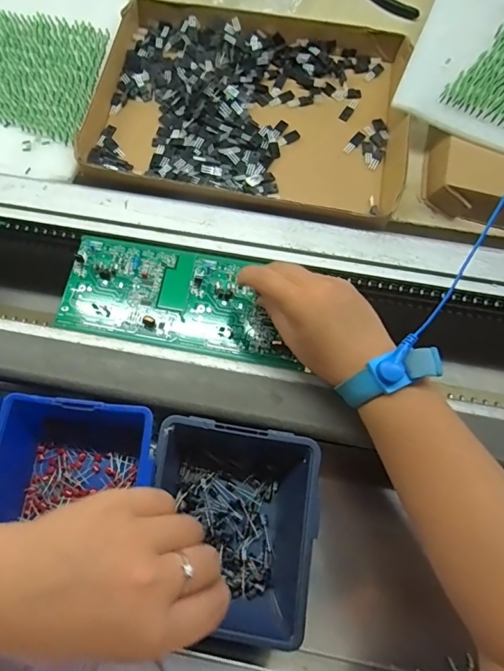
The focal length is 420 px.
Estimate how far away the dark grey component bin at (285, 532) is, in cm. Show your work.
Endpoints: (238, 426), (238, 644)
True size ≈ 16.6 cm
Size in the image = 644 - 426 = 218 px
Depth = focal length · true size / size in the image = 420 · 16.6 / 218 = 32.0 cm
